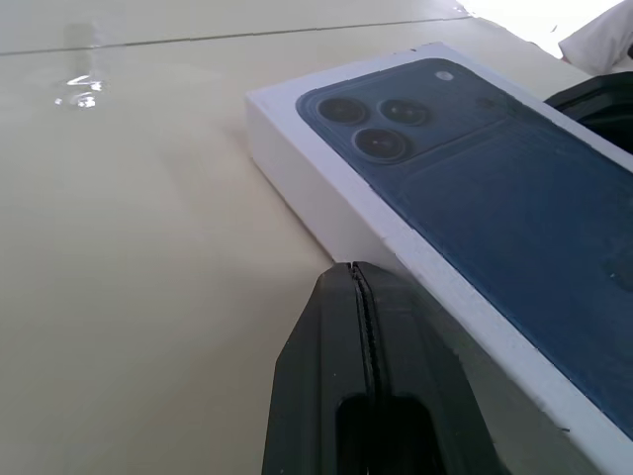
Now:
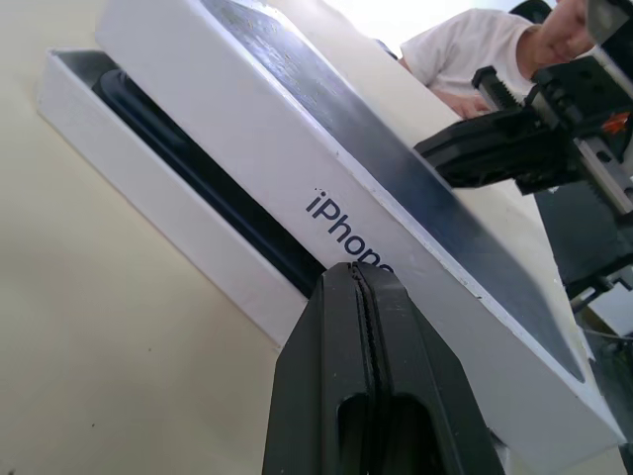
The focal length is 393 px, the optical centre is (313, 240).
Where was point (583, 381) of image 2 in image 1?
out of view
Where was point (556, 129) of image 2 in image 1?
out of view
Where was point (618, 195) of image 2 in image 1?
out of view
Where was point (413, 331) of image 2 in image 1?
on the gripper
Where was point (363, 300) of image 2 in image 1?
on the gripper
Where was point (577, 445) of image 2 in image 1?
out of view
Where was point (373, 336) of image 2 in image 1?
on the gripper
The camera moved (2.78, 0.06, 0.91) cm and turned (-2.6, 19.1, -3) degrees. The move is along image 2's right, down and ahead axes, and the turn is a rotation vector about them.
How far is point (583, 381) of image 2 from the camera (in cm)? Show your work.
In image 1: out of view, so can't triangulate
Depth ≈ 11.1 cm
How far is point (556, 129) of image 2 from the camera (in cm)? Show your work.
In image 1: out of view, so can't triangulate
Depth ≈ 16.9 cm
